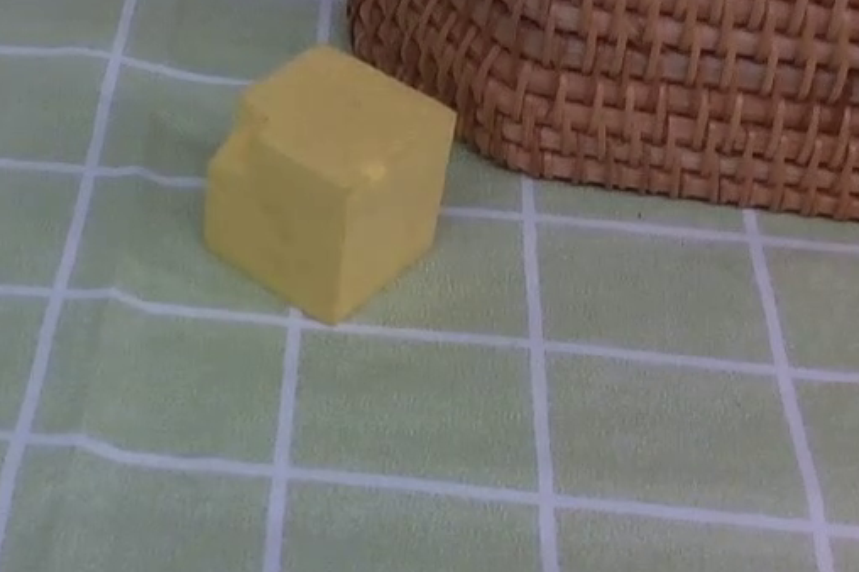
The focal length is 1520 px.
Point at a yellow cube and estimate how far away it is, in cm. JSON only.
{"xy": [330, 161], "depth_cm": 28.1}
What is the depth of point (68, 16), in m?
0.376
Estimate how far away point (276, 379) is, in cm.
29.2
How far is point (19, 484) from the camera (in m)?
0.270
